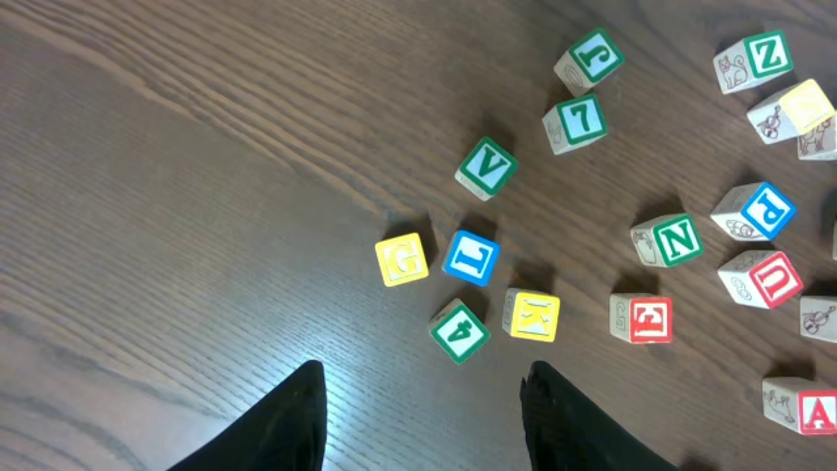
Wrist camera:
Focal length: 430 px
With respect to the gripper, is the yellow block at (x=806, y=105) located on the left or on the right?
Right.
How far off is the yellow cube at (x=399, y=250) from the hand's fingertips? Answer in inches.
~7.4 inches.
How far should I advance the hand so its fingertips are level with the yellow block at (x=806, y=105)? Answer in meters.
~0.231 meters.
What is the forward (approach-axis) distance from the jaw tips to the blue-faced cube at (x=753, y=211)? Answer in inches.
~7.7 inches.
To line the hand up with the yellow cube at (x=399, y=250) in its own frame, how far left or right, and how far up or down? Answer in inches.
0.6 inches to the left, 2.4 inches down.
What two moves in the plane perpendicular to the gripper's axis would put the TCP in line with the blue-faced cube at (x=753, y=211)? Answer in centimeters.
22.8 centimeters to the right, 3.9 centimeters down.
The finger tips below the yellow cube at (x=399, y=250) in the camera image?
Yes.
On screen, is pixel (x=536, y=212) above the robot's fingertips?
Yes.
